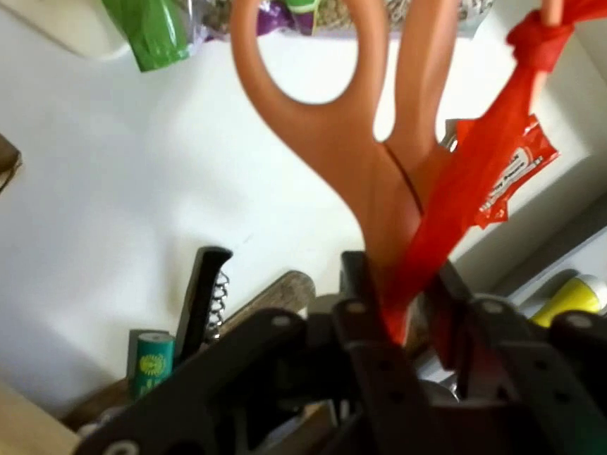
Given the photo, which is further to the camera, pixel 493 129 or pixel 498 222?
pixel 498 222

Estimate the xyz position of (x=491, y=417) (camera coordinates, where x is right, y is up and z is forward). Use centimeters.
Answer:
(3.4, -3.4, 9.3)

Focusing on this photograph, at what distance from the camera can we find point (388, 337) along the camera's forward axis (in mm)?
115

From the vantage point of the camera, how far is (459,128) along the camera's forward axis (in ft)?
1.12

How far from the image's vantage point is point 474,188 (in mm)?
130

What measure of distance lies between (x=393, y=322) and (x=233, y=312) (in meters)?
0.22

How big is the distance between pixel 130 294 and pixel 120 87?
0.439 feet

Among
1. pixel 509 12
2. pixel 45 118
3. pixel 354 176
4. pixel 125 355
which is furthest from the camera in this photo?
pixel 125 355

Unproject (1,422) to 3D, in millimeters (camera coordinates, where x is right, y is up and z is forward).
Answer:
(-95, -61, 161)

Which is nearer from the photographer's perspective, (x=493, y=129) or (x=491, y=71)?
(x=493, y=129)

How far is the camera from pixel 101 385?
0.36 metres

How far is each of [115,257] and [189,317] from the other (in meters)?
0.06

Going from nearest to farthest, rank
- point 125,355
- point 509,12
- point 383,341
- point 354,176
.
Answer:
1. point 383,341
2. point 354,176
3. point 509,12
4. point 125,355

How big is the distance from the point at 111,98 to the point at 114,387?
19.8cm

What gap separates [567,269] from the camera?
375 millimetres

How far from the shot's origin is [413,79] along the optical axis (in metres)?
0.13

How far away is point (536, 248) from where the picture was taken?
1.241 ft

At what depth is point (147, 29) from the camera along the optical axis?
26.5 cm

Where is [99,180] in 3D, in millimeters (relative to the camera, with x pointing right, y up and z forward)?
(-128, 29, 322)

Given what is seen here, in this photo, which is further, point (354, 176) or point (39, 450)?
point (39, 450)

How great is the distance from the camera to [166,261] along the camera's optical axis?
34.3cm

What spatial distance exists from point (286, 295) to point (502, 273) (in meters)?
0.16

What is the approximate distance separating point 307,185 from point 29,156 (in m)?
0.17
